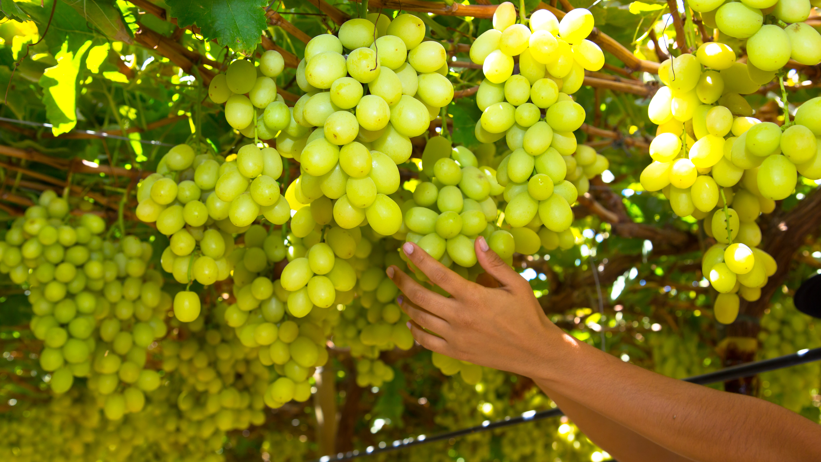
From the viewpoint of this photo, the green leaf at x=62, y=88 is 30.8 in away.
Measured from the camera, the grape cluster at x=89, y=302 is 38.7 in away.
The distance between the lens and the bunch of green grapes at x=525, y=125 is 25.0 in.
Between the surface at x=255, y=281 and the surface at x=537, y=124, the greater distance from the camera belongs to the surface at x=255, y=281.
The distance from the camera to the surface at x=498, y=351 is 26.4 in.
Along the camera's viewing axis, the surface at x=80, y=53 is 30.9 in out.
